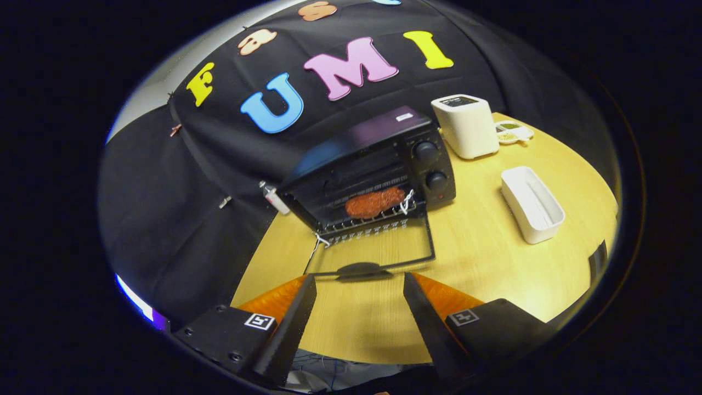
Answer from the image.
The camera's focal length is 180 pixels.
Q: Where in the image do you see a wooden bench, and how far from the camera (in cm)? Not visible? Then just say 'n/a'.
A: (477, 258), 21.2 centimeters
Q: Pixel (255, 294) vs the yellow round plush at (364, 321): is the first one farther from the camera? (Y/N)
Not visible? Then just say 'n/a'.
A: n/a
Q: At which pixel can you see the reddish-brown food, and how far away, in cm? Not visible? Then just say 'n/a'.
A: (374, 202), 32.1 centimeters
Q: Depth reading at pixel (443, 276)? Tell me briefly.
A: Close to 22.4 centimeters.
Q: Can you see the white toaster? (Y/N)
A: Y.
